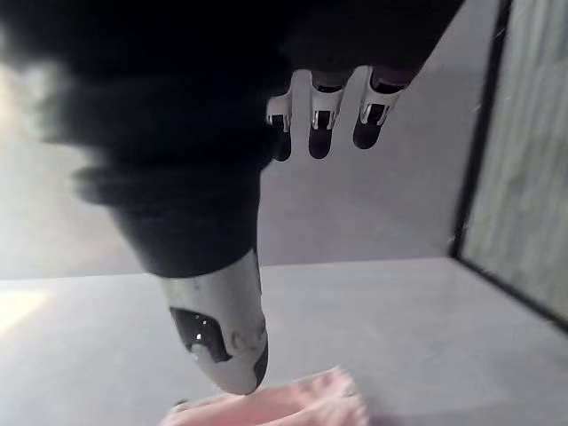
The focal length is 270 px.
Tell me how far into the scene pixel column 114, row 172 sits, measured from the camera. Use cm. Around 5.7cm.
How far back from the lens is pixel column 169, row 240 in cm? Around 6.3cm.
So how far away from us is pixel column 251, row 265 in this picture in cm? Around 8.7cm.
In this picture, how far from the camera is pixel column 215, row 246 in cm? Around 6.6cm.
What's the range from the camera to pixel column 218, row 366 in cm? Around 7.8cm.
